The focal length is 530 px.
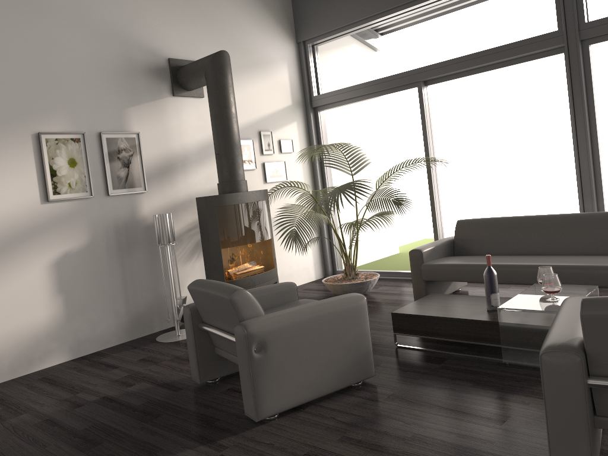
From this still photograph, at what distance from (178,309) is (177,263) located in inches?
24.0

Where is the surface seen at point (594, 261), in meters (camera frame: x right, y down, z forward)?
(2.13, 0.40, 3.86)

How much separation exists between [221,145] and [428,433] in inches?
132

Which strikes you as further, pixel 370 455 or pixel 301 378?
pixel 301 378

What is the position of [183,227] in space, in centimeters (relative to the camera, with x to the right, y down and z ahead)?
(-123, 20, 536)

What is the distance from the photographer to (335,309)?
302cm

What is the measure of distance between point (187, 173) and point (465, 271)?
2.90m

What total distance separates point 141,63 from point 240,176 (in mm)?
1460

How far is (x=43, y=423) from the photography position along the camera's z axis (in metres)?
3.14

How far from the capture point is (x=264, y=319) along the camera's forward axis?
2812mm

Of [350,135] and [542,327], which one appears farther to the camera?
[350,135]

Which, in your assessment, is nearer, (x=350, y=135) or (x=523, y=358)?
(x=523, y=358)

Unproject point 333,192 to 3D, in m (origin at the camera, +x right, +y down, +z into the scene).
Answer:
(0.28, -0.14, 4.99)

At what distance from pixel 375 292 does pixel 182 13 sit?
3.58 metres

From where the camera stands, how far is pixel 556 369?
6.16 ft

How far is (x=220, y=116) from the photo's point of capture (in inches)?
198

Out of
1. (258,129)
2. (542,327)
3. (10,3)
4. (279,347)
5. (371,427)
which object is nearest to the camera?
(371,427)

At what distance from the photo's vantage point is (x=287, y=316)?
287 centimetres

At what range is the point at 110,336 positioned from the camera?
472cm

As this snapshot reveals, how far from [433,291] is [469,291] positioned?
58 centimetres

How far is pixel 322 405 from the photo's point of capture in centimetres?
293

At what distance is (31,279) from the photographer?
13.9ft

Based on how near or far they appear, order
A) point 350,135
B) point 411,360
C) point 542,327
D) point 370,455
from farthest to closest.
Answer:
point 350,135 → point 411,360 → point 542,327 → point 370,455
